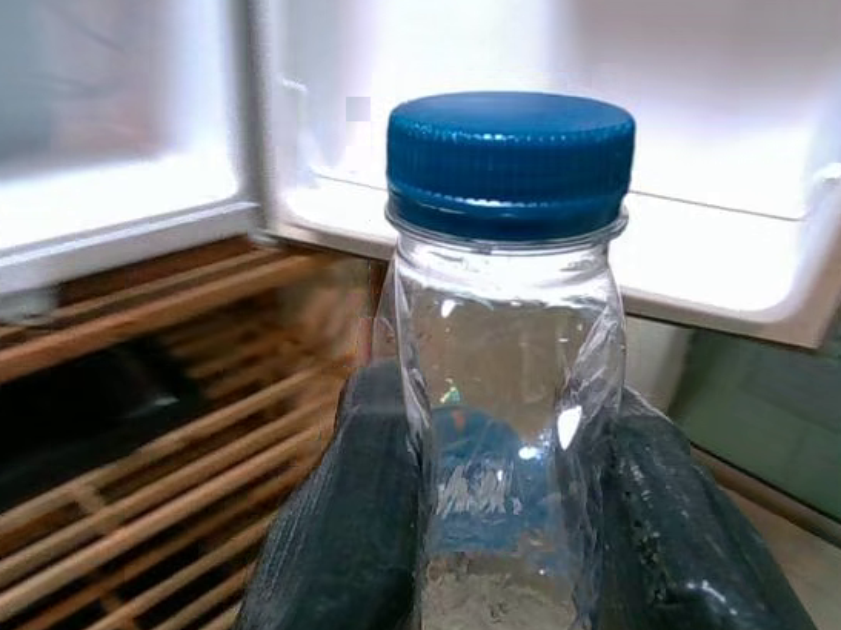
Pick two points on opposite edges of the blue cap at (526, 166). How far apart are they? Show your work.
Actual size ≈ 2.7 cm
Opposite edges: (386, 166), (631, 166)
Apparent size = 631 - 386 = 245 px
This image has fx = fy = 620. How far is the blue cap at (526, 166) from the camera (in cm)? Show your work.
Distance = focal length * actual size / apparent size = 620 * 2.7 / 245 = 6.8 cm
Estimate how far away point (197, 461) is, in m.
0.539
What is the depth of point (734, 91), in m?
0.344
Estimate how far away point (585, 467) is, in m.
0.076
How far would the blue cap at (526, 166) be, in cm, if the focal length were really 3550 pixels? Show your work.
Distance = focal length * actual size / apparent size = 3550 * 2.7 / 245 = 39.1 cm
